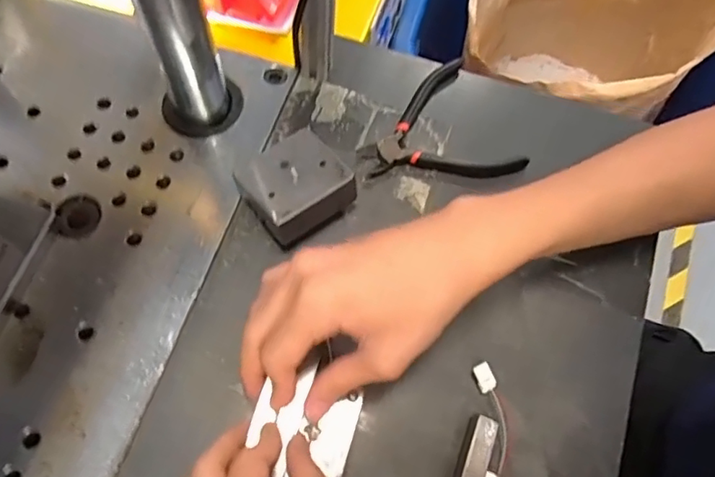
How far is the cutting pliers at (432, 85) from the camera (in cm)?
41.7
